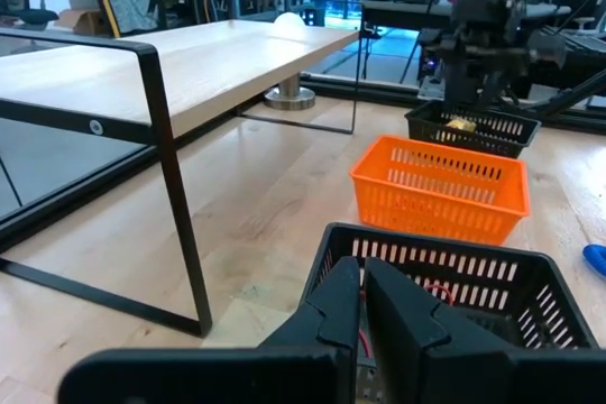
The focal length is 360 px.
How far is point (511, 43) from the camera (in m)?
0.440
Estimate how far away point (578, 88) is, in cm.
62.2
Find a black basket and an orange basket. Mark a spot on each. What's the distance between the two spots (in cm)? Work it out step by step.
Black basket: at (508, 127), depth ≈ 51.2 cm
Orange basket: at (424, 191), depth ≈ 30.8 cm
Difference across the image ≈ 20.1 cm
Depth difference = 51.2 - 30.8 = 20.4 cm
Distance = √(difference across the image² + depth difference²) = √(20.1² + 20.4²) = 28.6 cm
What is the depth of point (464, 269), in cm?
25.8
